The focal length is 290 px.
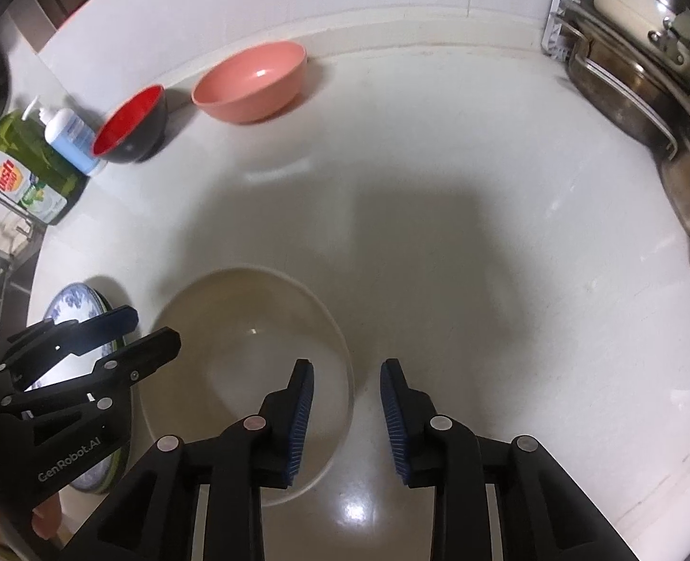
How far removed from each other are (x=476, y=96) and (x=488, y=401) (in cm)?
28.4

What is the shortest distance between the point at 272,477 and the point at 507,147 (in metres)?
0.28

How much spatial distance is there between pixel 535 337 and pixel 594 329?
55 mm

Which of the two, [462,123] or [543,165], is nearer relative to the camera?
[543,165]

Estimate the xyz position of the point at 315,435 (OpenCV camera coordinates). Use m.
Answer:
(-0.017, 0.088, 0.150)

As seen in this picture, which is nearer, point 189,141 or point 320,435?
point 320,435

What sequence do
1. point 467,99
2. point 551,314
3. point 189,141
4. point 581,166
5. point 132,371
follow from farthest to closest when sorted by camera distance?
point 189,141, point 467,99, point 581,166, point 551,314, point 132,371

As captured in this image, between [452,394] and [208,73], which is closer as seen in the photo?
[452,394]

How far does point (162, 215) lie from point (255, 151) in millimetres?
110

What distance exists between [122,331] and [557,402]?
28.7cm

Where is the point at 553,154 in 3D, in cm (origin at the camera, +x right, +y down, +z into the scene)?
(19.4, -11.9, 20.4)

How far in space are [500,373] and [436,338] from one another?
0.05m

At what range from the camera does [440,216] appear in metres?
0.20

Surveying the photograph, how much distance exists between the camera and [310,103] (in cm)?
26.2

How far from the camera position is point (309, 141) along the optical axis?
0.790 feet

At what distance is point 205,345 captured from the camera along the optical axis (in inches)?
6.61

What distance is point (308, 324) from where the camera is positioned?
16.8 centimetres

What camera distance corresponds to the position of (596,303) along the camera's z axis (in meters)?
0.16

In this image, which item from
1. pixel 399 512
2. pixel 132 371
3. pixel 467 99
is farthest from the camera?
pixel 467 99

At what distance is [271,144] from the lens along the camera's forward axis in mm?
248

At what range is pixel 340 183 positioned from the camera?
21.8 cm

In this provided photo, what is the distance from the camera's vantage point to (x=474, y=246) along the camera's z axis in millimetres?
186

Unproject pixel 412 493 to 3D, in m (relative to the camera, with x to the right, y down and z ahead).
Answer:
(0.040, 0.127, 0.138)
